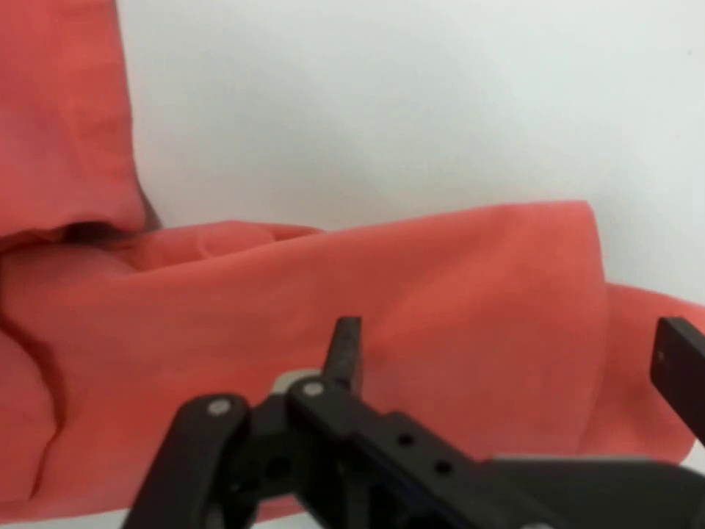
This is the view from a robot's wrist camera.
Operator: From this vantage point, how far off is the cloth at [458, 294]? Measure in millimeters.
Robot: Somewhere near 167 mm.
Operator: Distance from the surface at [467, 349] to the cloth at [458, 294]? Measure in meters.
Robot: It comes to 0.017 m.
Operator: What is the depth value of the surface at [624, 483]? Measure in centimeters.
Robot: 8.6 cm.
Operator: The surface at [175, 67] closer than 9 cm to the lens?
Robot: no
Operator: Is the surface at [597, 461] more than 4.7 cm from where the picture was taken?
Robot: yes
